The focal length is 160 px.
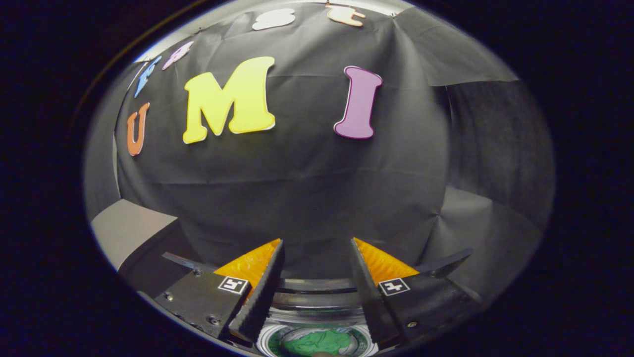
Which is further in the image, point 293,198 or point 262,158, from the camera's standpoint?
point 293,198

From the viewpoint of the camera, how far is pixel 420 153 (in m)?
0.46

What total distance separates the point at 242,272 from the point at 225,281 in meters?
0.02

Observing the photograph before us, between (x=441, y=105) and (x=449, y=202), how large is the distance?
1.300 ft

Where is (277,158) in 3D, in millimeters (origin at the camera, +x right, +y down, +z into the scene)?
(-140, -82, 492)

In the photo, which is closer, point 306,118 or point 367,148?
point 306,118

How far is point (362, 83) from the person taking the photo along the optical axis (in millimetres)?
410

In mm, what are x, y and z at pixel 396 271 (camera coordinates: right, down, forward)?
(50, 70, 81)

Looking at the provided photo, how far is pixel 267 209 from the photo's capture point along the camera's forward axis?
0.56 metres

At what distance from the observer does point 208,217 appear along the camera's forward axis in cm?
54.3

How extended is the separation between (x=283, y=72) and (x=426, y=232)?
81.6cm

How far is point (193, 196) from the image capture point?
1.637ft

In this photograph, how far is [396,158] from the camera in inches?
19.70

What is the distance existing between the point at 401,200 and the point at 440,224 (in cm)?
19.4

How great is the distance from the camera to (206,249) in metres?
0.61

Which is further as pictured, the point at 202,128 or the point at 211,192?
the point at 211,192

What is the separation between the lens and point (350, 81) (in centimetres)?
40.5
